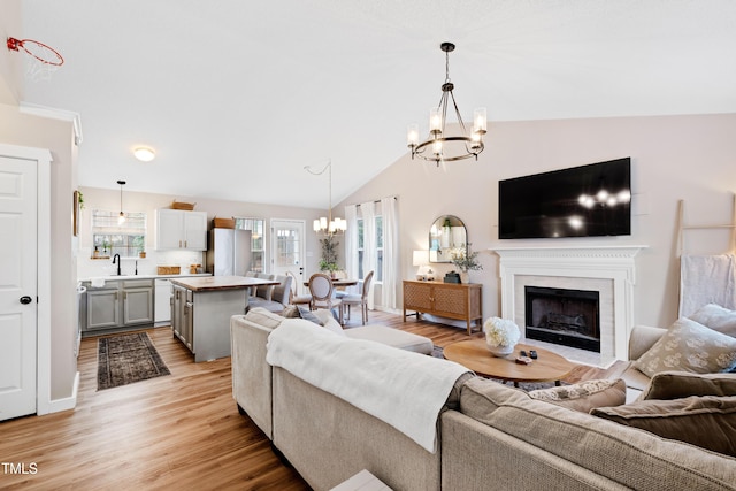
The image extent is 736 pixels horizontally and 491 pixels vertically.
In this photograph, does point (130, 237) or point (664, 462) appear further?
point (130, 237)

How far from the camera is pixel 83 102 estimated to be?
11.8ft

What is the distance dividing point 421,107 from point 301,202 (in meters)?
3.90

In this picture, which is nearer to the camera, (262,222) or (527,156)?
(527,156)

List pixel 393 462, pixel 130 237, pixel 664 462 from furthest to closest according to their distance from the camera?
pixel 130 237 → pixel 393 462 → pixel 664 462

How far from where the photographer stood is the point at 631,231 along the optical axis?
12.5 ft

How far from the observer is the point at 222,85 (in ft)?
12.0

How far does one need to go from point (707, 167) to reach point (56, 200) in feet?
19.8

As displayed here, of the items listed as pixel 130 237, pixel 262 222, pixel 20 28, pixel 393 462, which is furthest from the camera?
pixel 262 222

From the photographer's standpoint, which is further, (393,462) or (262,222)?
(262,222)

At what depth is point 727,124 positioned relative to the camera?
3264mm

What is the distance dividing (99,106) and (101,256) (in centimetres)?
286

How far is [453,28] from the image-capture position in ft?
9.05

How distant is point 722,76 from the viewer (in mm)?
2744

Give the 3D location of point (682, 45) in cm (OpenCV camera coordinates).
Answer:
(231, -147, 244)

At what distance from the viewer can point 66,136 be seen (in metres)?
2.71

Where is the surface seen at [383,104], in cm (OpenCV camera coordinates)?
(21, -189, 444)

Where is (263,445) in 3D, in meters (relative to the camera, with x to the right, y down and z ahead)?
(-0.68, 1.30, 2.16)

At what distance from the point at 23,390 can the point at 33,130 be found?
2.01 meters

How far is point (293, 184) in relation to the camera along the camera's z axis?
6.65 meters

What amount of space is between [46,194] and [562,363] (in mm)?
4223

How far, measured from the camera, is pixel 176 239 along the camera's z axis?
19.6 feet

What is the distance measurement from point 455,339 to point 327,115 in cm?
362
